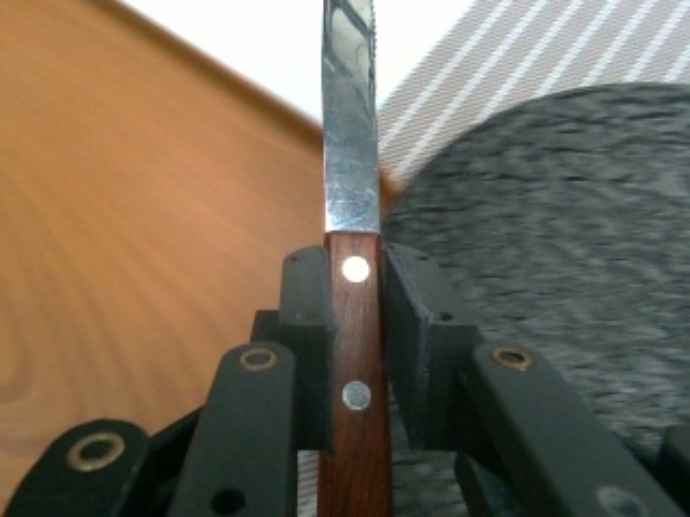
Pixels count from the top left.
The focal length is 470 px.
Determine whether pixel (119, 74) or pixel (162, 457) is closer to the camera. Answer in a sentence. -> Pixel (162, 457) is in front.
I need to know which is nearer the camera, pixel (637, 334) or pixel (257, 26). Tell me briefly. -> Should be pixel (637, 334).
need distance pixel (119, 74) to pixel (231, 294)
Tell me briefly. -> ~0.121 m
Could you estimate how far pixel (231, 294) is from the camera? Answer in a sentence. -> It's roughly 0.172 m from the lens.
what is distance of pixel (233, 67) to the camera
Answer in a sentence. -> The depth is 0.210 m.
